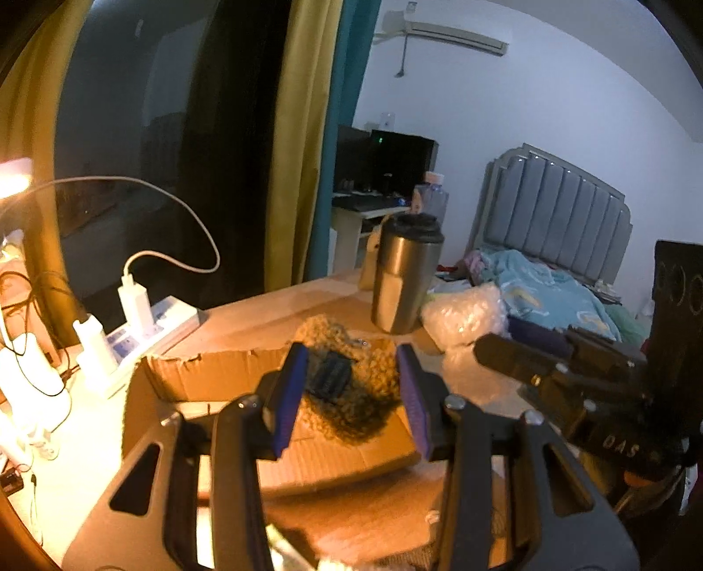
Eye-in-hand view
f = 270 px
curly tan plush toy pixel:
<351, 396>
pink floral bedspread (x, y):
No pink floral bedspread in this image
depth difference (pixel <216, 157> farther than pixel <469, 432>):
66 cm
